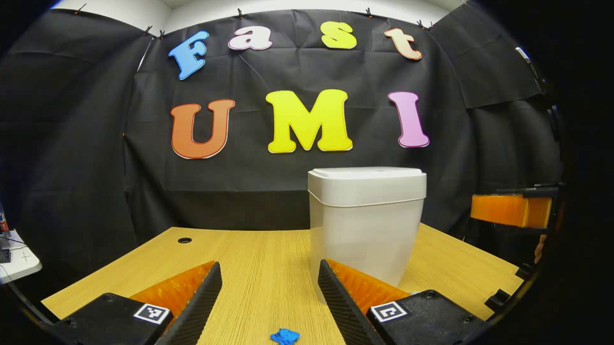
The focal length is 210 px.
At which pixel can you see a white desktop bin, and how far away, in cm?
(366, 223), 27.9 cm

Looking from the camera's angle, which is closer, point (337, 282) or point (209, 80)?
point (337, 282)

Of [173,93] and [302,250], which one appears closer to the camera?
[302,250]

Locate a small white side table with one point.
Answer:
[17, 263]

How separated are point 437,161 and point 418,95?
357mm

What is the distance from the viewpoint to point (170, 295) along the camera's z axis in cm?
7.4

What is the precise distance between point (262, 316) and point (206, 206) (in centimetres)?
56.0

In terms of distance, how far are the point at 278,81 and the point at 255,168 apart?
429 mm

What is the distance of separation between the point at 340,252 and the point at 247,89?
76.6 cm

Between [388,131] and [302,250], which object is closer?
[302,250]

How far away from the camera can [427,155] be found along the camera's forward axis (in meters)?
0.819

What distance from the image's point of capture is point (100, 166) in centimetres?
49.7

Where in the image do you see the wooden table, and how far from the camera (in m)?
[263, 257], 0.498 m

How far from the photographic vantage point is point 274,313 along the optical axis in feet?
0.890

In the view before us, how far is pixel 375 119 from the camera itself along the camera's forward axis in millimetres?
814

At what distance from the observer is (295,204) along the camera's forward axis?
0.745 m

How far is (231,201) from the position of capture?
2.333 feet

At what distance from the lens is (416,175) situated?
0.288 m

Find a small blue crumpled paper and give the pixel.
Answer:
(284,337)

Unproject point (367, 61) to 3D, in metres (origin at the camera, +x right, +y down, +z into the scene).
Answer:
(0.315, -0.599, 0.812)

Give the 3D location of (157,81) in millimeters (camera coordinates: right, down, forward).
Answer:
(-674, -505, 667)
